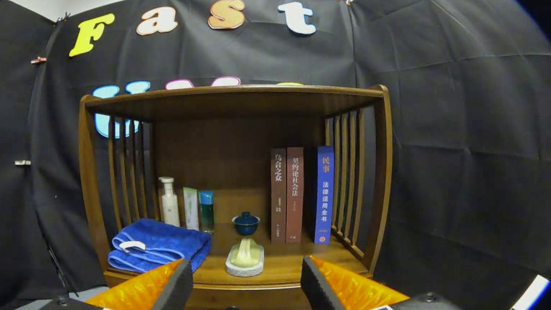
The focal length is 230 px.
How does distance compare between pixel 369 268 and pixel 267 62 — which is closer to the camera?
pixel 369 268

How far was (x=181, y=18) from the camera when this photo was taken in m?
0.990

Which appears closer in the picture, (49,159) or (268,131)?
(268,131)

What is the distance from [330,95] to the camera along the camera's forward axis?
0.394 meters

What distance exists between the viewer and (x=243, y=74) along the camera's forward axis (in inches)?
40.82

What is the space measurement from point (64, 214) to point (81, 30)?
128.3 centimetres

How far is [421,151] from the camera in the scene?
833 mm

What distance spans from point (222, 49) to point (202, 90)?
0.844 m

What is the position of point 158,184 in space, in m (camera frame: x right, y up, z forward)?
(-0.361, -0.100, 0.657)

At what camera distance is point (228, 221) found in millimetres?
692

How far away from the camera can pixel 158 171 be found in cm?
66.6

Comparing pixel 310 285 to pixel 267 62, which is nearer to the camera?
pixel 310 285

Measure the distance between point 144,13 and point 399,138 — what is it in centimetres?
152.9

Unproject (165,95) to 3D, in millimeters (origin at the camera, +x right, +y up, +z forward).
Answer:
(-175, 114, 341)

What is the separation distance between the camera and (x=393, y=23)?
3.025 feet

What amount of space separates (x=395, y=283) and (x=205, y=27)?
67.52 inches

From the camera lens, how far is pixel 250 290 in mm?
351
